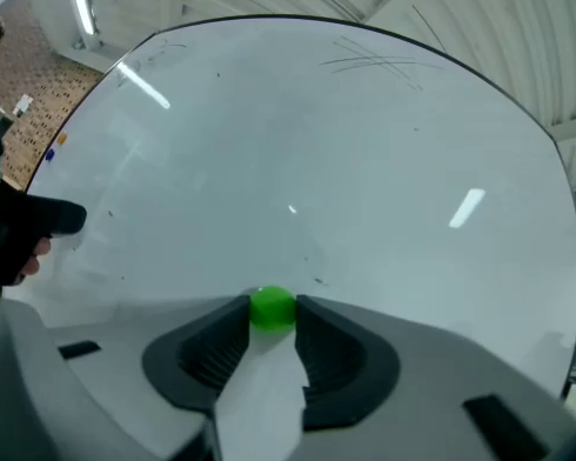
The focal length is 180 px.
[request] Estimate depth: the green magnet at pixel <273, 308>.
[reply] Approx. 4.5 in.
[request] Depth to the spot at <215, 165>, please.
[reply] Approx. 5.7 in.
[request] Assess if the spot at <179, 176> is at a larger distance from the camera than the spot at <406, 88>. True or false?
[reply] False.
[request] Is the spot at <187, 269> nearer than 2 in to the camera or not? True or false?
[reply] False.
